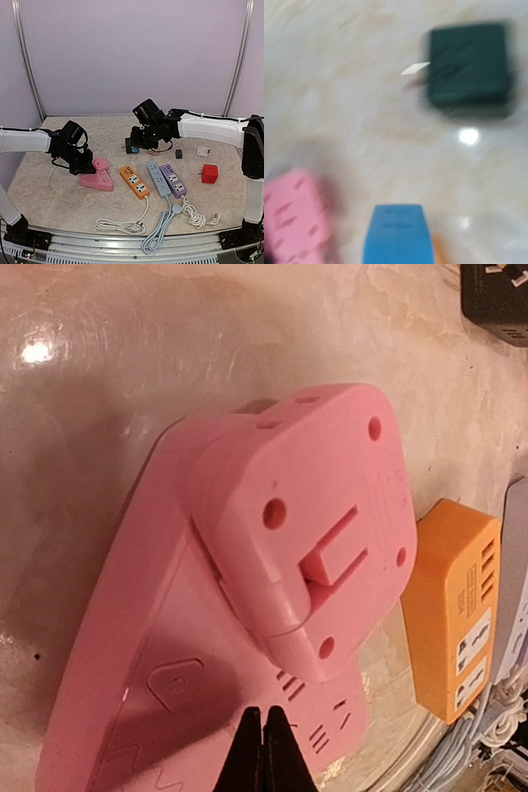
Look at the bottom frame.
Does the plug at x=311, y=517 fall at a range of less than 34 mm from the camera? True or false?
false

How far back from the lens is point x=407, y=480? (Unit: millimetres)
That's 100 mm.

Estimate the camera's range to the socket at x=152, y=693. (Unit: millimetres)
Depth: 79 mm.

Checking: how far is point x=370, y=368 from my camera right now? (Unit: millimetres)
Roughly 136 mm from the viewpoint.

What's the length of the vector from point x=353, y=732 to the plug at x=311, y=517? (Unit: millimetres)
Just about 119 mm.

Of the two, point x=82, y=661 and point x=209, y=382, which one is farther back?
point x=209, y=382

